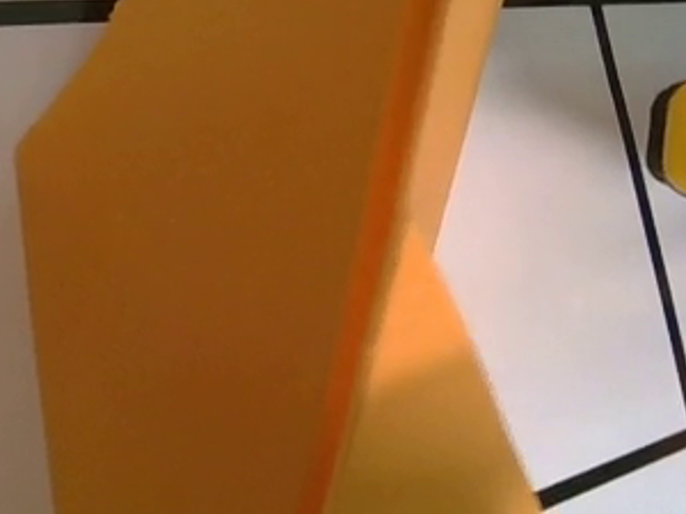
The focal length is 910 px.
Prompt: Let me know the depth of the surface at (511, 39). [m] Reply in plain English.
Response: It's 0.193 metres away.

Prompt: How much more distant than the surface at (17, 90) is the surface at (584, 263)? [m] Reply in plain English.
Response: The surface at (584, 263) is farther by 0.062 metres.

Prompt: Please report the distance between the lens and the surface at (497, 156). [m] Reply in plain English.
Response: Roughly 0.186 metres from the viewpoint.

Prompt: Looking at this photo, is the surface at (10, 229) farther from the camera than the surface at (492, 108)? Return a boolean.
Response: False

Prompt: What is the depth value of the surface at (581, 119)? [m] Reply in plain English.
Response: Estimated at 0.201 metres.

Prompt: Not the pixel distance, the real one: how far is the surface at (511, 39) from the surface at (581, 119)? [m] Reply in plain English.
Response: Around 0.024 metres, point to point.

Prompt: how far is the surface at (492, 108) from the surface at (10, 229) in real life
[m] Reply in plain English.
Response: Approximately 0.101 metres.

